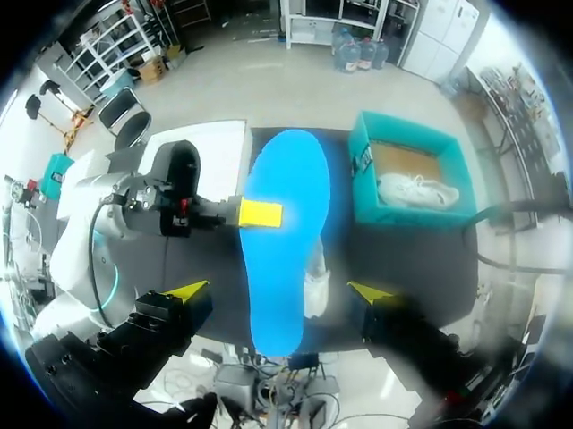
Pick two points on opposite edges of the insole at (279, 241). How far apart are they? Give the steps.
True size ≈ 7.3 cm
Edge pixels: (240, 234), (313, 248)
Size in pixels = √((313 - 240)² + (248 - 234)²) = 74 px
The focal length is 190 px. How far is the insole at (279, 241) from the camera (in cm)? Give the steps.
Distance = focal length · true size / size in pixels = 190 · 7.3 / 74 = 18.7 cm
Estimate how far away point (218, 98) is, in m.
1.66
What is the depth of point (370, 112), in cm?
42.3
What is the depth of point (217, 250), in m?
0.52
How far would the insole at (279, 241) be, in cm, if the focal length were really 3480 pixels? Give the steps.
Distance = focal length · true size / size in pixels = 3480 · 7.3 / 74 = 343.3 cm
